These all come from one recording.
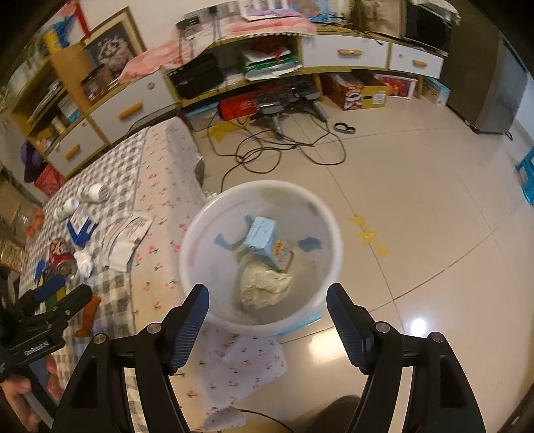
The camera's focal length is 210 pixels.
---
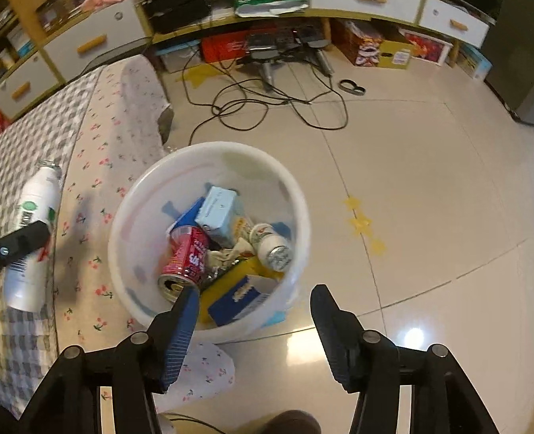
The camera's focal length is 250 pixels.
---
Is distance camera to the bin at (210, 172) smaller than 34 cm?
yes
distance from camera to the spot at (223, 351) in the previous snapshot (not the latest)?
~25.7 cm
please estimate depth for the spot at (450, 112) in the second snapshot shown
~68.0 cm
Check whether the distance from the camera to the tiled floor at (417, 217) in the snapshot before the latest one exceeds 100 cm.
no
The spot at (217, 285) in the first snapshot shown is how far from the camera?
~28.8 cm
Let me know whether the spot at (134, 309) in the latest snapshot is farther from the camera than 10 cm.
yes
